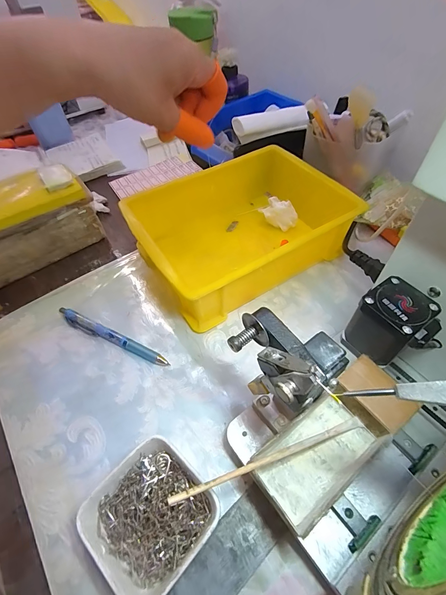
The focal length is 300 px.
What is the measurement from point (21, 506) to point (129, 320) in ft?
0.595

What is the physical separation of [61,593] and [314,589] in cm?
17.4

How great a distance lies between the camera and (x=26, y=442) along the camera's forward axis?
26.7 cm

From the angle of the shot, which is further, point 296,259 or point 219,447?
point 296,259

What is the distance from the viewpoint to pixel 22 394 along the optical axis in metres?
0.294

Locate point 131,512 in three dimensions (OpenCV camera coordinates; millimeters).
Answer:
(-67, 157, 218)

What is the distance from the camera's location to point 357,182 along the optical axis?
404 millimetres

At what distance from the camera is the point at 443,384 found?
0.119 meters

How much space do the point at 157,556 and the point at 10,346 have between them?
252 mm

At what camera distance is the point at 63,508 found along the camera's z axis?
0.779 ft

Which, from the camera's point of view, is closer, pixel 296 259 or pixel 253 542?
pixel 253 542

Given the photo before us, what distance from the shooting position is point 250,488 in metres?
0.239

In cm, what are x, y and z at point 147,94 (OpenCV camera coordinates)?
(-5.1, -13.8, 20.3)

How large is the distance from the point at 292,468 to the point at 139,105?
28.7 centimetres

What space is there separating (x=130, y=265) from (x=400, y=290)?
304 millimetres

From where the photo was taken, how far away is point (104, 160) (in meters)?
0.538

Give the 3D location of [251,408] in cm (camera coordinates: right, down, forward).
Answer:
(2.4, 9.6, 25.7)

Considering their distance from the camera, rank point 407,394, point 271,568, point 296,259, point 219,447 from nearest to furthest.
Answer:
point 407,394
point 271,568
point 219,447
point 296,259

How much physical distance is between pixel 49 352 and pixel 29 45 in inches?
10.22

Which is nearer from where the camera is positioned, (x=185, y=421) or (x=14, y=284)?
(x=185, y=421)

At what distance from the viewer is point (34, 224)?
34.8cm

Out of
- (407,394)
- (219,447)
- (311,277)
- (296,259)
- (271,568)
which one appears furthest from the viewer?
(311,277)

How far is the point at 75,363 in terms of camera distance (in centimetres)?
30.6
